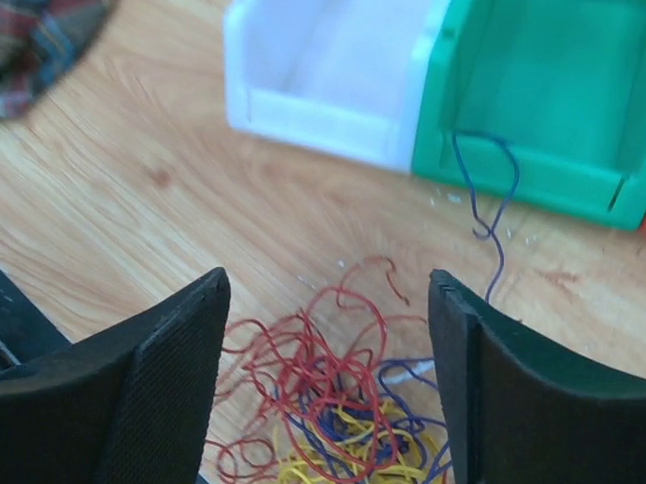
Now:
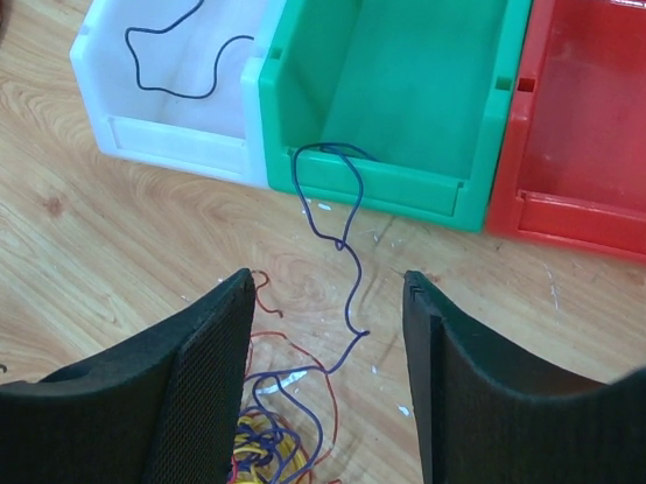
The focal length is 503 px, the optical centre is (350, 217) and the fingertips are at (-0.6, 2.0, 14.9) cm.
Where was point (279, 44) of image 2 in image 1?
[451, 24]
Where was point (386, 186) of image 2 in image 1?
[544, 176]
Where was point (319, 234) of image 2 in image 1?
[479, 220]
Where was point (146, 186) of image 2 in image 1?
[262, 165]
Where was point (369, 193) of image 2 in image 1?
[524, 182]
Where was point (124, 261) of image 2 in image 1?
[236, 238]
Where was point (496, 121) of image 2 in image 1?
out of view
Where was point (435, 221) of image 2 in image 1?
[588, 216]
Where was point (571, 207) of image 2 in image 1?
out of view
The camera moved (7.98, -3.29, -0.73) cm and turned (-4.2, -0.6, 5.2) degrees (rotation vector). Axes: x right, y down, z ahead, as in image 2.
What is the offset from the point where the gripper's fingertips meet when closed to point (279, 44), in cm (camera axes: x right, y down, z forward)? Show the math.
In image 1: (451, 24)
Lens distortion: small
With the camera's turn undone = (451, 24) rotated by (4.2, 0.6, -5.2) degrees = (440, -29)
Disparity in x = 440 - 279 = 161 px
Pixels from centre = 440 - 350 = 90 px
Depth = (focal length * move right - pixels from centre * move ahead) / disparity = (503 * 7.98 - 90 * (-0.73)) / 161 = (4013.94 - (-65.7)) / 161 = 4079.64 / 161 = 25.3 cm
Right of the camera = (x - centre x) * depth / focal length = (279 - 350) * 25.3 / 503 = -3.6 cm
Down from the camera = (y - centre y) * depth / focal length = (44 - 217) * 25.3 / 503 = -8.7 cm
From the fingertips = (right, down, depth) - fingertips = (-3.6, -8.7, 25.3) - (-0.6, 2.0, 14.9) = (-3.0, -10.7, 10.4) cm
Between the fingers? no
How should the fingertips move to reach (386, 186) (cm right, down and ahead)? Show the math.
In image 1: (544, 176)
Lens distortion: small
With the camera's turn undone = (544, 176) rotated by (4.2, 0.6, -5.2) degrees = (546, 120)
Disparity in x = 546 - 386 = 160 px
Pixels from centre = 546 - 350 = 196 px
Depth = (focal length * move right - pixels from centre * move ahead) / disparity = (503 * 7.98 - 196 * (-0.73)) / 160 = (4013.94 - (-143.08)) / 160 = 4157.02 / 160 = 26.0 cm
Right of the camera = (x - centre x) * depth / focal length = (386 - 350) * 26.0 / 503 = 1.9 cm
Down from the camera = (y - centre y) * depth / focal length = (186 - 217) * 26.0 / 503 = -1.6 cm
From the fingertips = (right, down, depth) - fingertips = (1.9, -1.6, 26.0) - (-0.6, 2.0, 14.9) = (2.5, -3.6, 11.1) cm
Between the fingers? no
